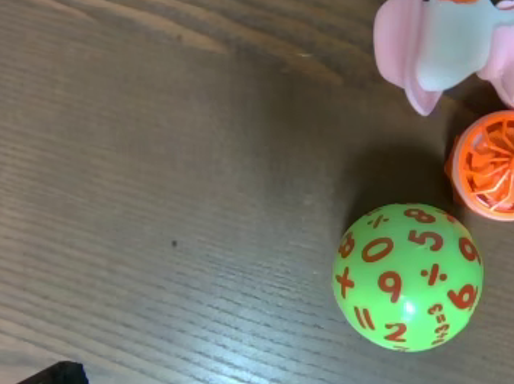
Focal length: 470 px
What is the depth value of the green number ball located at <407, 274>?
Its depth is about 18.2 centimeters.
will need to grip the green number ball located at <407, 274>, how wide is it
Best guess: 6.1 centimeters.
